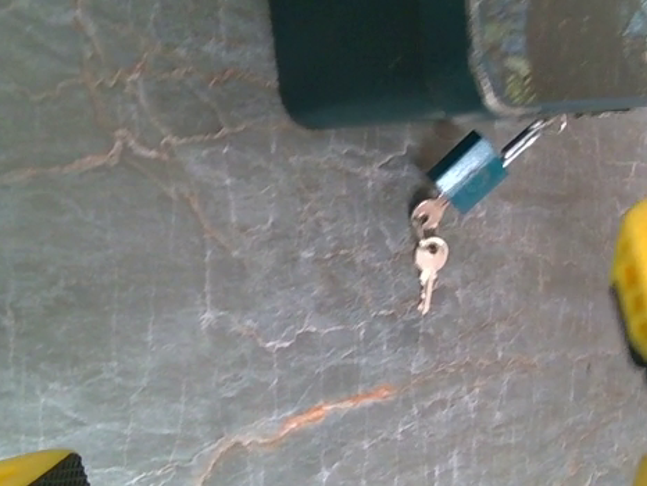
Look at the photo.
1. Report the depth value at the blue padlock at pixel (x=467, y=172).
Its depth is about 0.202 metres.
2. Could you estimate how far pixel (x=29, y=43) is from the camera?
It's roughly 0.129 metres from the lens.
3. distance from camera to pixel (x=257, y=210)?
Close to 0.170 metres.
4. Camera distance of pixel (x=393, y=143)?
It's about 0.204 metres away.
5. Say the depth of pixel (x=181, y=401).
0.158 metres or so.
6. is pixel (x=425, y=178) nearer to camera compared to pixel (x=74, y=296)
No
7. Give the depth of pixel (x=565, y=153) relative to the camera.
Roughly 0.284 metres from the viewpoint.
